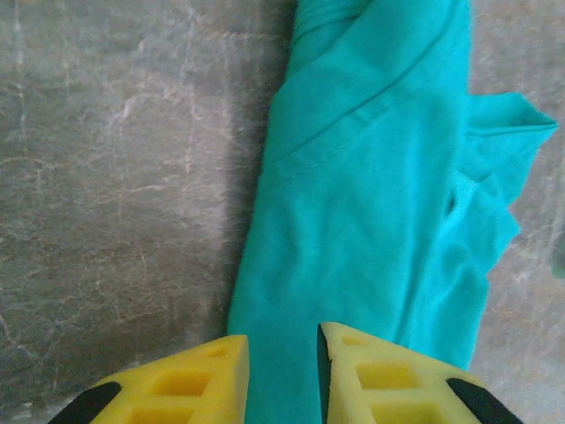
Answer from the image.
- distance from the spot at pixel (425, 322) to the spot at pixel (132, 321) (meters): 0.13
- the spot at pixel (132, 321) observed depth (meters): 0.09
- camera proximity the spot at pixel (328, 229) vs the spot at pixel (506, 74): spot at pixel (328, 229)
